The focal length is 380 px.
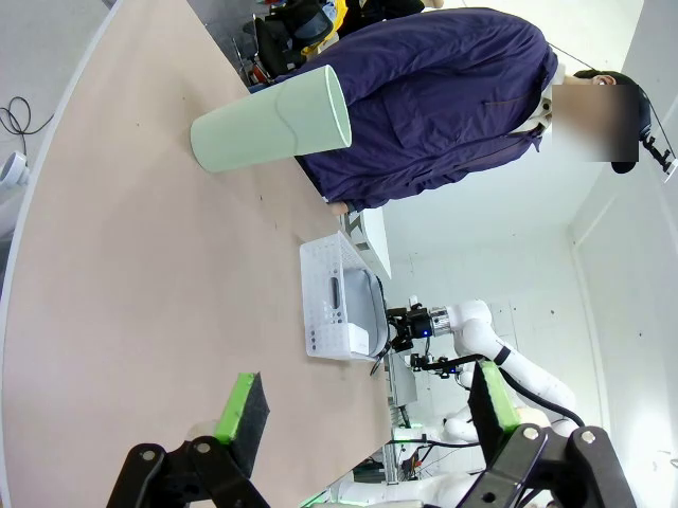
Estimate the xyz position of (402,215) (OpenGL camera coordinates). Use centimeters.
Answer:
(56.8, 40.1, -341.2)

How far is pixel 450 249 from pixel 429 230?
36.8cm

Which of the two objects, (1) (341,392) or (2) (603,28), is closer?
(1) (341,392)

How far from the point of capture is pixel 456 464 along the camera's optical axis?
275.8 centimetres

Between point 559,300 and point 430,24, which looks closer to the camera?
point 430,24

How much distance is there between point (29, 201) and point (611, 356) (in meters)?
3.564

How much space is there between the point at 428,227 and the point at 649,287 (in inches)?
80.69

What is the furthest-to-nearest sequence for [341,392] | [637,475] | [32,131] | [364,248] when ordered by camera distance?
[637,475] > [364,248] > [32,131] > [341,392]

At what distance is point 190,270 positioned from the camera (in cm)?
35.2

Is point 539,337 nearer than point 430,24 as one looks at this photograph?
No

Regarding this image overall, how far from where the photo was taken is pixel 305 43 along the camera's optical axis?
6.705 ft

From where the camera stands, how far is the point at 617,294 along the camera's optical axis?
100.50 inches

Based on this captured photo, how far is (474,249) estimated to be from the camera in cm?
365.3

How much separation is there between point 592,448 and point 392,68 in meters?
0.701

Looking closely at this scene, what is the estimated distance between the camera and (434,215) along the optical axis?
11.108 ft

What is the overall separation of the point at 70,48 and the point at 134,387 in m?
1.391

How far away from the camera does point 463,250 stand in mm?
3695

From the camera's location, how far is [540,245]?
3.427 m

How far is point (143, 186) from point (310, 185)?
51.0 centimetres

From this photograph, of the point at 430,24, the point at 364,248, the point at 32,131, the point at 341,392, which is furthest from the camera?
the point at 364,248

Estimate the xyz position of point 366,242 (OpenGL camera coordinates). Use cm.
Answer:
(11.1, 6.9, -157.2)

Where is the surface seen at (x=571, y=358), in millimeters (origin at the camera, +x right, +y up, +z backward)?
(2075, -879, -2913)

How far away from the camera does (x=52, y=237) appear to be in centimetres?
20.1
